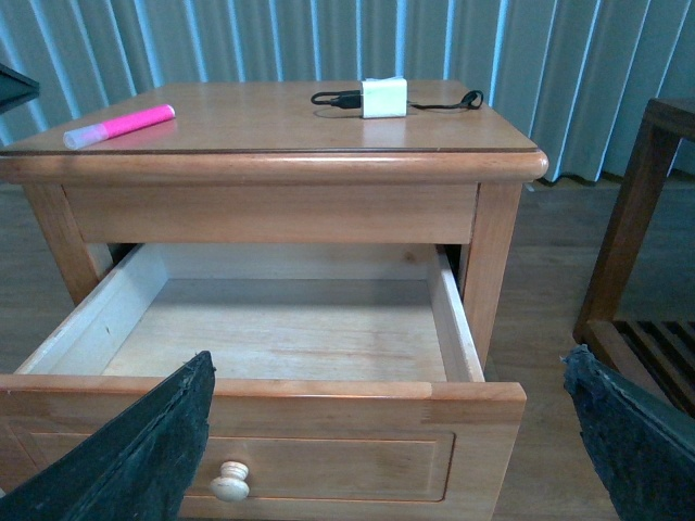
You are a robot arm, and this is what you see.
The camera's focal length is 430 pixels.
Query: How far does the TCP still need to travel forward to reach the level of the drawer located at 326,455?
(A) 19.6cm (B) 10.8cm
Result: B
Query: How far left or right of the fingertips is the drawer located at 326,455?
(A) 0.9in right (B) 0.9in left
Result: B
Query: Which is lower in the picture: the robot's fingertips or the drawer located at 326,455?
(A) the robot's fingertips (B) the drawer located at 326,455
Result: B
